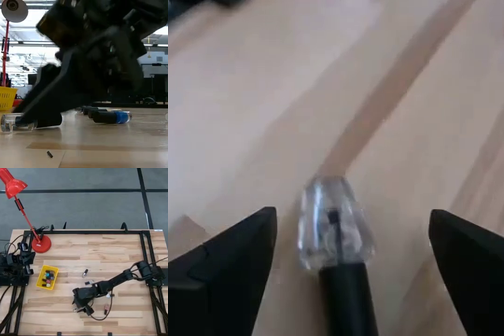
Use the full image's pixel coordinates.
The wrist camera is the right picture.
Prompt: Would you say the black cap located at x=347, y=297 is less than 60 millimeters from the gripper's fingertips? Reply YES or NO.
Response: YES

